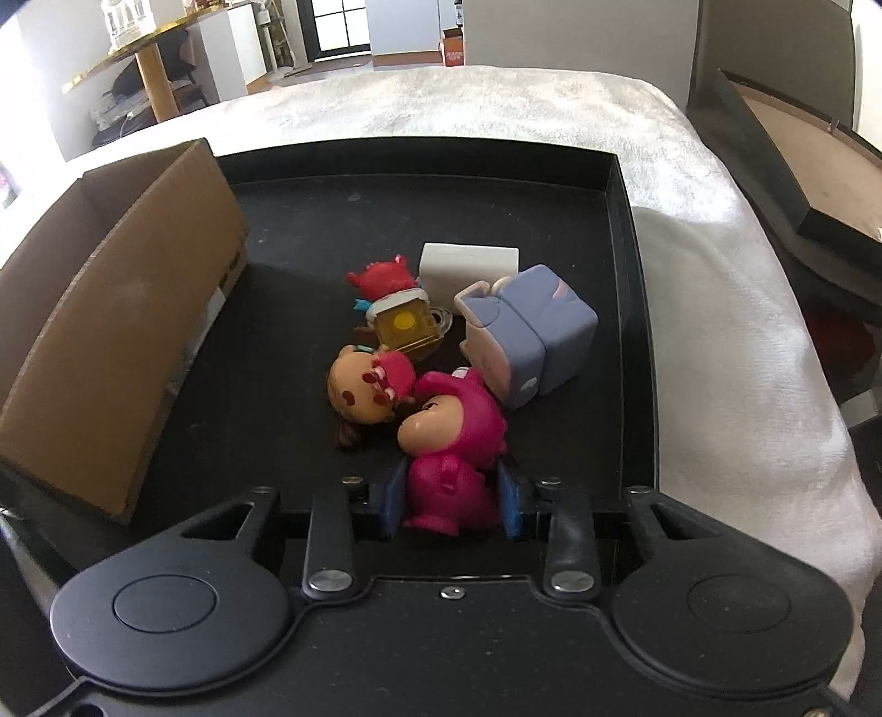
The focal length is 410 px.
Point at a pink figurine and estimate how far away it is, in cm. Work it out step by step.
Position in the image: (452, 436)
Opposite edges: (412, 455), (506, 449)
Size in pixels = sqrt((506 - 412)**2 + (455 - 449)**2) = 94 px
Physical size ~ 2.9 cm
Distance = focal length * physical size / size in pixels = 410 * 2.9 / 94 = 12.6 cm
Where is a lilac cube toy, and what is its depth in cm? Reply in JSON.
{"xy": [529, 337], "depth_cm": 14.2}
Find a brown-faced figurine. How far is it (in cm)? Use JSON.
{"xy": [358, 392], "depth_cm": 14.5}
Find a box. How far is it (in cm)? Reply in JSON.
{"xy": [99, 342], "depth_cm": 12.4}
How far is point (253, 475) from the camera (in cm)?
15.3
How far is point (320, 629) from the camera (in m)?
0.045
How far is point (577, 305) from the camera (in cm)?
14.8
